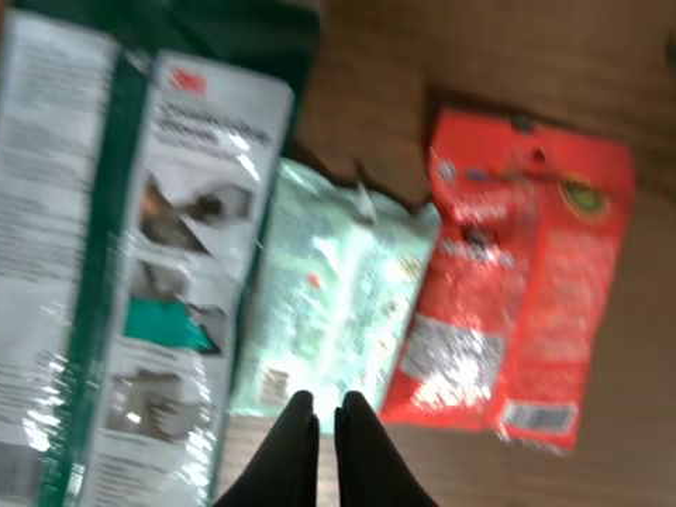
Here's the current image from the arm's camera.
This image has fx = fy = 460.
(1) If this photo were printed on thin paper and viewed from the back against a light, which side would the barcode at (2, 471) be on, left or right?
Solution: right
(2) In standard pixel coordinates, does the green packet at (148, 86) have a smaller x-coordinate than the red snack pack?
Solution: yes
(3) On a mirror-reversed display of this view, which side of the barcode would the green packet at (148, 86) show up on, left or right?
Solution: left
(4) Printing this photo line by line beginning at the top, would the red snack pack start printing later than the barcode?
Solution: no
